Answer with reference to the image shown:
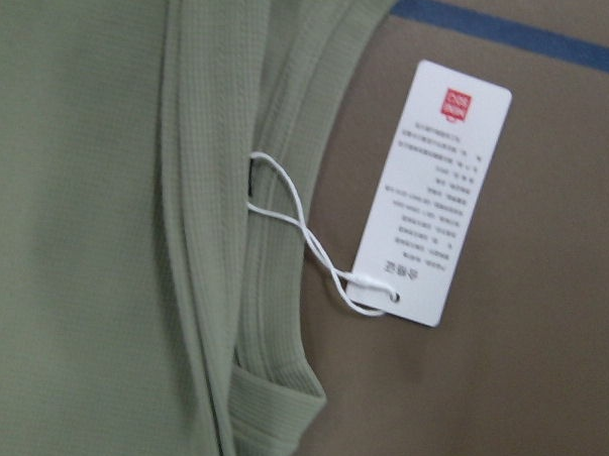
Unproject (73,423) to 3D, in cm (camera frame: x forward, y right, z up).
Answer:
(17.8, -8.8, -7.4)

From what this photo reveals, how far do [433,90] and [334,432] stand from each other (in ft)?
0.472

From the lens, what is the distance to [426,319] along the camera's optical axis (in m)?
0.190

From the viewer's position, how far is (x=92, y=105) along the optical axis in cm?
17.5

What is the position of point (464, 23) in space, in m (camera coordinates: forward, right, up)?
(0.187, 0.064, 0.083)

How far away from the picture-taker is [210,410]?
171mm

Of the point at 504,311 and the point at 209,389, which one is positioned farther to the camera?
the point at 504,311

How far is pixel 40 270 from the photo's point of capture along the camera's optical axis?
17.6cm

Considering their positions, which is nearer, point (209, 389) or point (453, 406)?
point (209, 389)

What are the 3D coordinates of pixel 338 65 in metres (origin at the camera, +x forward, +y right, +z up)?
(0.182, 0.013, 0.064)

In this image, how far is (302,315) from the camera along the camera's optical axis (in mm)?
187

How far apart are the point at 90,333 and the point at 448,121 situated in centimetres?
16.2

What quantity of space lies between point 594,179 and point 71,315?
0.710 feet

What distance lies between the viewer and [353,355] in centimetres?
18.9

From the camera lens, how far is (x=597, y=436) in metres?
0.198

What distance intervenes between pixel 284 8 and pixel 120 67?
0.066m

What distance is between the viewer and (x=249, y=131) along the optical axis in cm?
17.4

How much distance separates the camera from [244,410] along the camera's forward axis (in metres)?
0.181

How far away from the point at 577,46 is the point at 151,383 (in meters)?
0.217

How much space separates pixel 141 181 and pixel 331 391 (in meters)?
0.112
